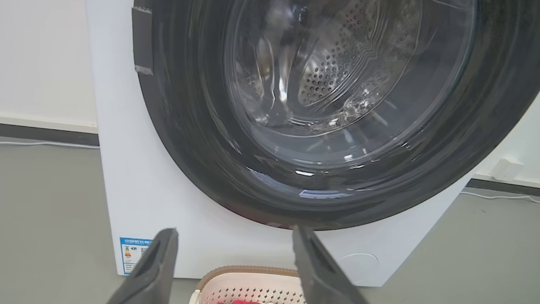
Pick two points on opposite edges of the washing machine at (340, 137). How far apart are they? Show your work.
Actual size ≈ 53.4 cm
Edges: (100, 137), (503, 137)
Apparent size = 503 - 100 = 403 px
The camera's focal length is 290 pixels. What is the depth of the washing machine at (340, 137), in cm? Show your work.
Depth = focal length * actual size / apparent size = 290 * 53.4 / 403 = 38.4 cm
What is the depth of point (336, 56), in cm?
37.0
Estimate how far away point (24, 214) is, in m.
0.683
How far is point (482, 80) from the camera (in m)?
0.338
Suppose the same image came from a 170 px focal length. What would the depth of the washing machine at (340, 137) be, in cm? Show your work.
Depth = focal length * actual size / apparent size = 170 * 53.4 / 403 = 22.5 cm
